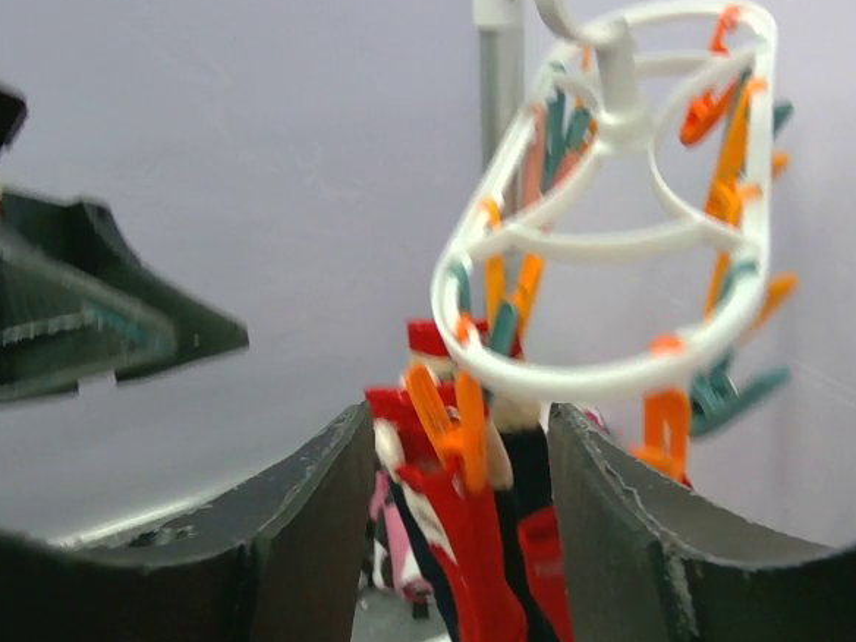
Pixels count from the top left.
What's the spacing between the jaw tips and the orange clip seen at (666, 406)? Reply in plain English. 103 millimetres, roughly.
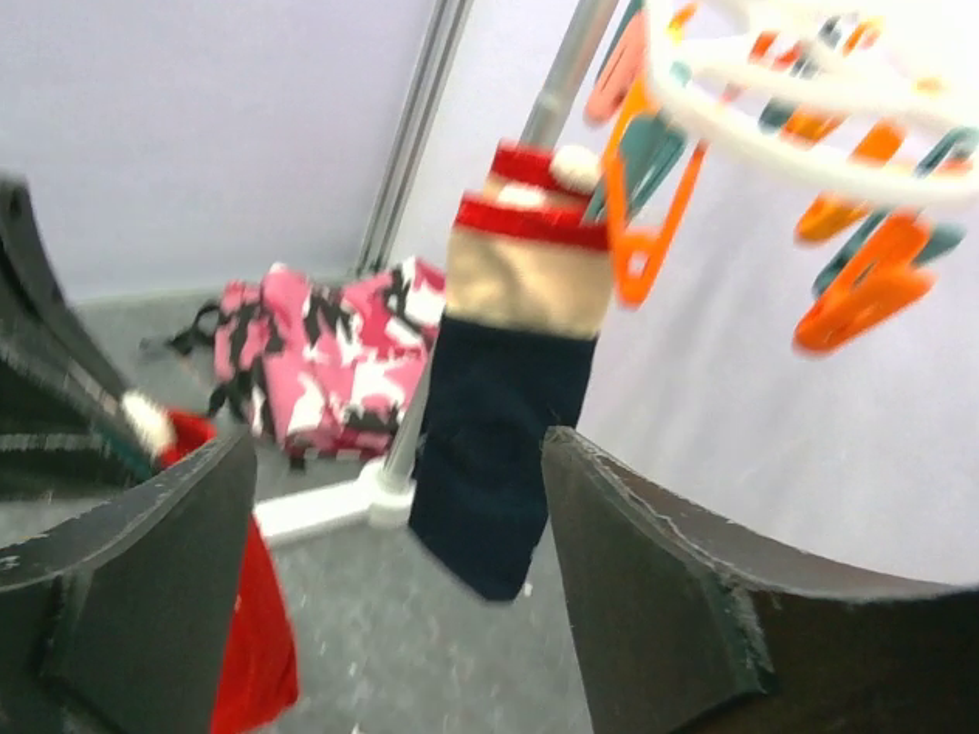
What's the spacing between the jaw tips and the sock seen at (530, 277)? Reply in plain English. 166 millimetres, roughly.
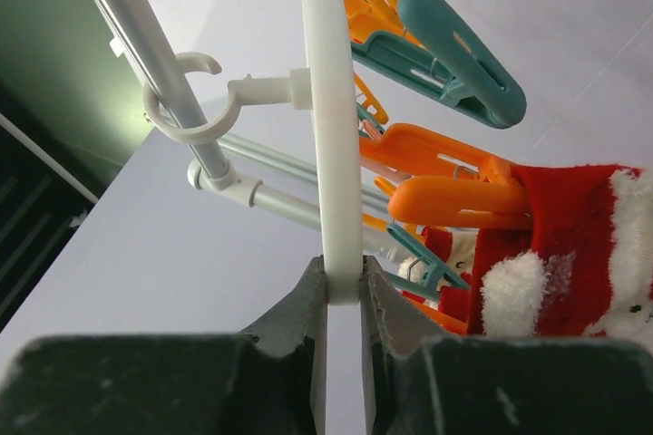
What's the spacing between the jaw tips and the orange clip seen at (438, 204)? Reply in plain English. 41 millimetres, roughly.
